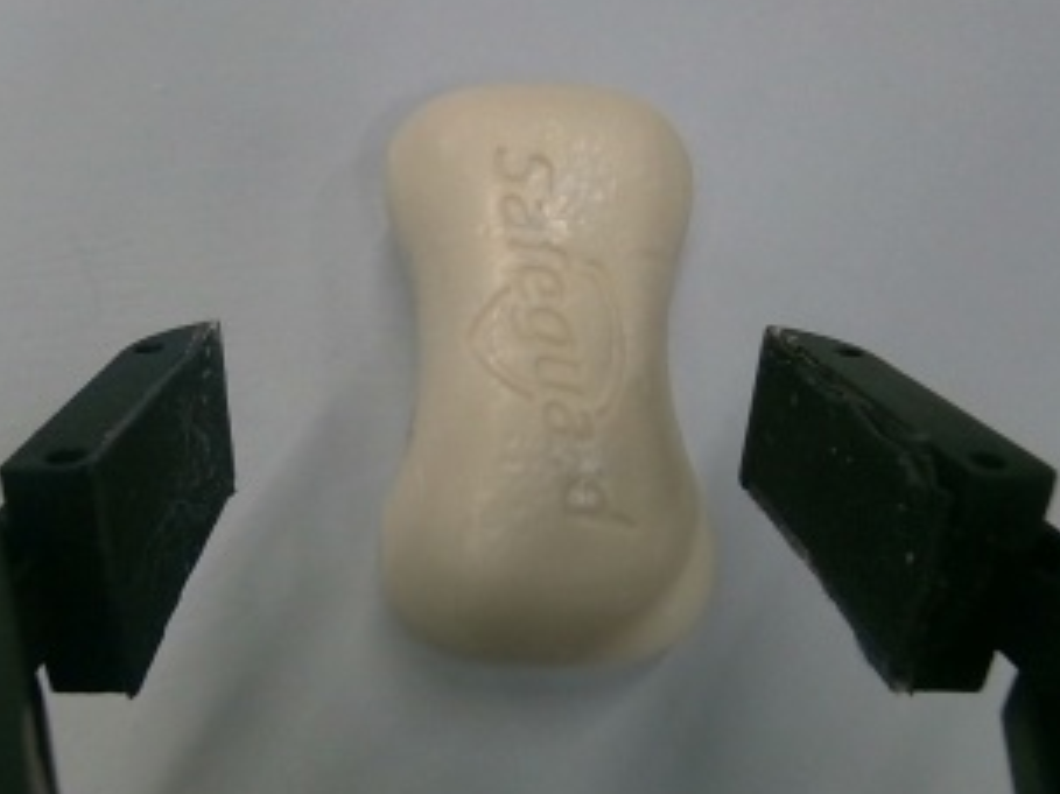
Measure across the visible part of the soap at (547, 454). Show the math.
True size ≈ 8.9 cm
Endpoints: (547, 85), (547, 662)
Apparent size = 662 - 85 = 577 px
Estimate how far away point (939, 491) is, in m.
0.072
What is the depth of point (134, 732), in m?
0.128
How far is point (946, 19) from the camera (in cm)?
16.1
